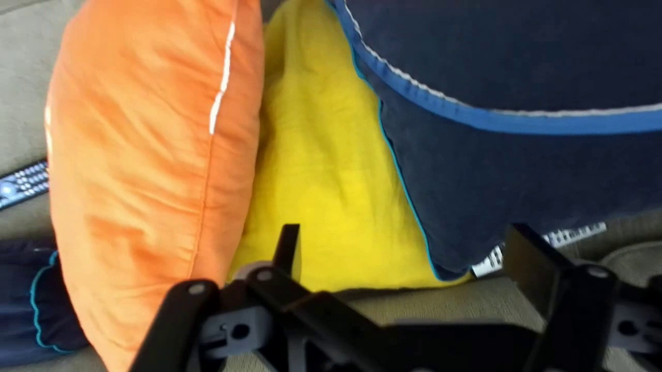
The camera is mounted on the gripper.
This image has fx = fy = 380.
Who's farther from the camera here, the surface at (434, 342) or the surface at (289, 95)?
The surface at (289, 95).
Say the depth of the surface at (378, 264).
45.4 centimetres.
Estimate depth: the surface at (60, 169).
40.5 centimetres.
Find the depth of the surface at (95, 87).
35.8 centimetres.
